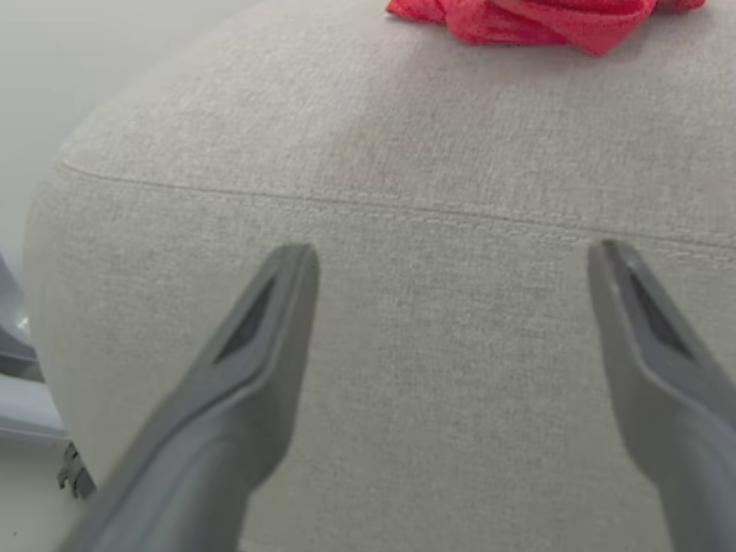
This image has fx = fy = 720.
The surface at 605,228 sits 10.0 in from the camera.
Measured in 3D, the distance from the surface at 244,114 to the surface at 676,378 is 11.8 in.
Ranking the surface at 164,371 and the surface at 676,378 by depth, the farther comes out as the surface at 164,371.
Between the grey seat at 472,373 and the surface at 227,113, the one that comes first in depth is the grey seat at 472,373.
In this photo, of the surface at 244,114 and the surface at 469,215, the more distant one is the surface at 244,114.
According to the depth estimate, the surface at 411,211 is 11.3 in from the camera.
